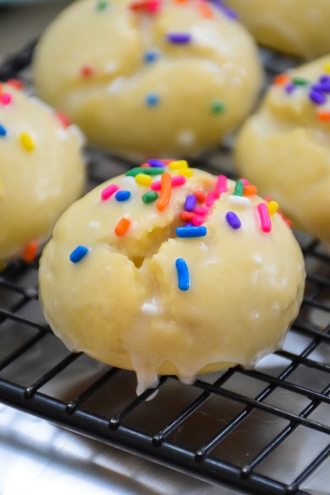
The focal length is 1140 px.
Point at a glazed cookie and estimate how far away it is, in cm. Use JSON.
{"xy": [171, 274], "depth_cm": 19.3}
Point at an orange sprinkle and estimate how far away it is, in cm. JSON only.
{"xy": [164, 191], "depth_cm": 20.2}
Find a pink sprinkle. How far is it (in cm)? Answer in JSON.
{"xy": [173, 181], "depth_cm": 20.6}
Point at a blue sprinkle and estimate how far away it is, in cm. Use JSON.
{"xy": [191, 231], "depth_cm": 19.6}
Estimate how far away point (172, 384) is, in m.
0.209
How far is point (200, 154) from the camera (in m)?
0.265
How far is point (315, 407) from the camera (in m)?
0.197
